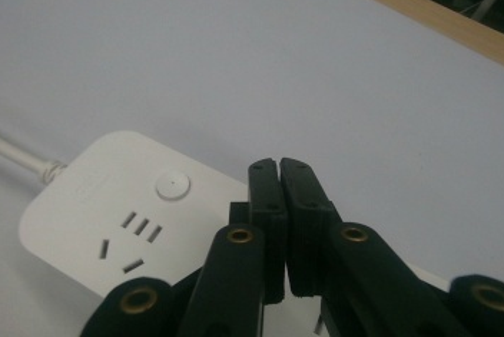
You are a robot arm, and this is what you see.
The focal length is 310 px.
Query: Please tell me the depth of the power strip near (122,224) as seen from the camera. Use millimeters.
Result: Approximately 125 millimeters.
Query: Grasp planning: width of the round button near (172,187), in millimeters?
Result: Approximately 14 millimeters.
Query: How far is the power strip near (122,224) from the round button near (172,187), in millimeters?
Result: Approximately 25 millimeters.
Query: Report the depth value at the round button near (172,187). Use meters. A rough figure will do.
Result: Approximately 0.13 meters.
